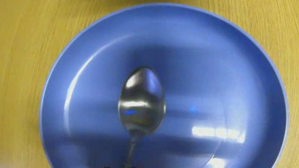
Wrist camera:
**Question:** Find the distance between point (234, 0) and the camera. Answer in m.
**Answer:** Approximately 0.167 meters

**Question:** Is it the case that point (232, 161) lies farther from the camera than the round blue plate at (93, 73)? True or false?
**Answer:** False

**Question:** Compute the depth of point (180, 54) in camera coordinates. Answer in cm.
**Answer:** Approximately 15.8 centimeters

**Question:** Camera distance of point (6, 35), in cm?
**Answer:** Approximately 22.7 centimeters

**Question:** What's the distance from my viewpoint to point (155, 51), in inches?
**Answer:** Approximately 6.4 inches

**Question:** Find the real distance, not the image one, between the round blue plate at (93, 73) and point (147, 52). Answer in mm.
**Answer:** Approximately 55 millimeters

